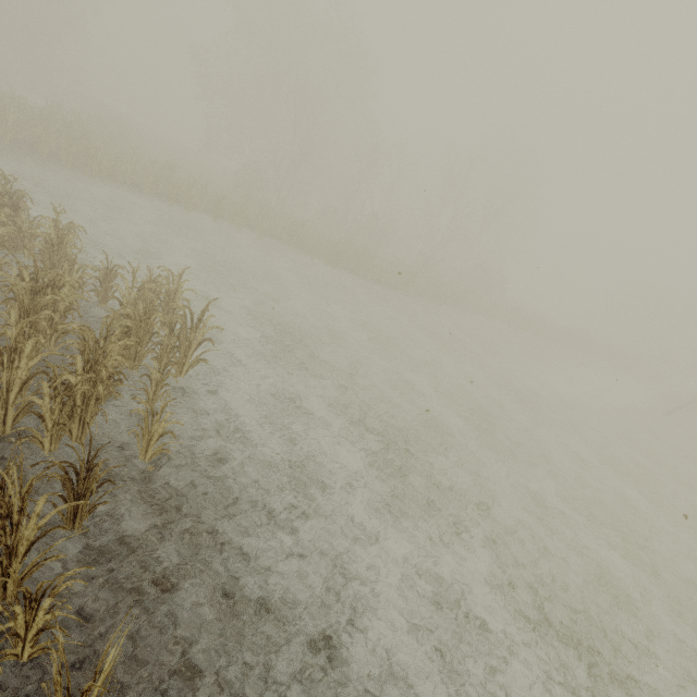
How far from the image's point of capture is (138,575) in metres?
4.21

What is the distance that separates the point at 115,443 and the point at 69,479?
6.05ft

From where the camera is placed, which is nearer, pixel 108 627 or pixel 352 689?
pixel 108 627

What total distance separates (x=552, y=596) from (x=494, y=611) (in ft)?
6.00

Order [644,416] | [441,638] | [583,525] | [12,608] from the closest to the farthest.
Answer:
[12,608]
[441,638]
[583,525]
[644,416]

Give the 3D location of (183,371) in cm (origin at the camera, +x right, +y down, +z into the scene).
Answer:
(-350, 50, 738)

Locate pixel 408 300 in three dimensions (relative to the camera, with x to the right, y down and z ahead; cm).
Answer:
(419, -336, 2417)

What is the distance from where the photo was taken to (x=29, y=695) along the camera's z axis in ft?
10.2

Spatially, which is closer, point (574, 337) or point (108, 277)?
point (108, 277)

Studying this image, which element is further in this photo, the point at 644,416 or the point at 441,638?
the point at 644,416

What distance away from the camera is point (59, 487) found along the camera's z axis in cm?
465

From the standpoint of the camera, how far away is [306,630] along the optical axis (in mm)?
4508

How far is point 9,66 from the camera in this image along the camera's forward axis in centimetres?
3117

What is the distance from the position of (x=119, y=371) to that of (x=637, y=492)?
17195 mm

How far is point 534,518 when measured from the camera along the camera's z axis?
8938mm

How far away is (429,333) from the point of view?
19.3 metres

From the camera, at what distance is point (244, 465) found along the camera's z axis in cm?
630

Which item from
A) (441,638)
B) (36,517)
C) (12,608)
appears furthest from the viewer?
(441,638)
